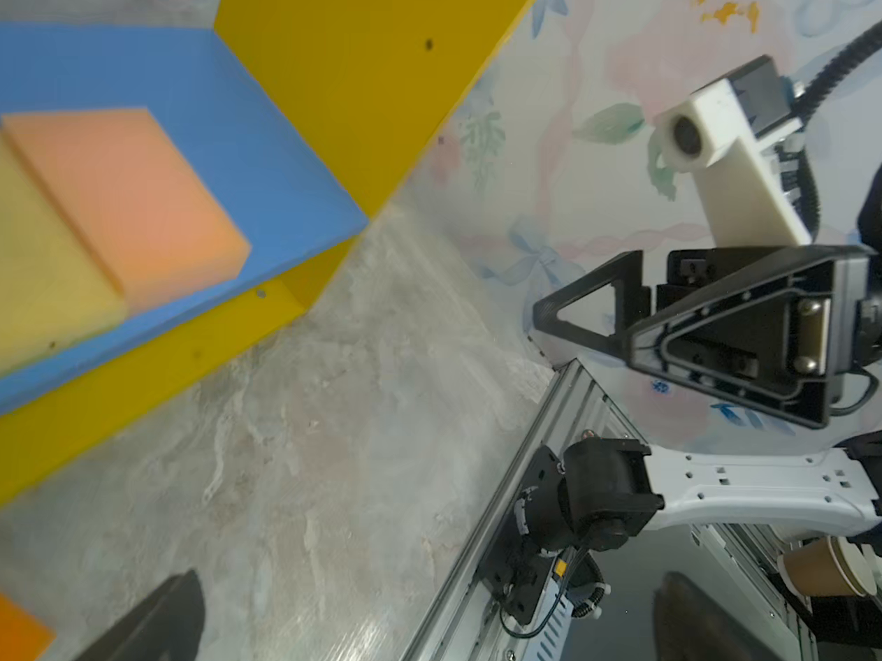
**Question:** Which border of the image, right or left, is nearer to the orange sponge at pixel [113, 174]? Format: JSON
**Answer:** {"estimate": "left"}

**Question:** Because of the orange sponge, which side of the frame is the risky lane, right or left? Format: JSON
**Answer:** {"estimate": "left"}

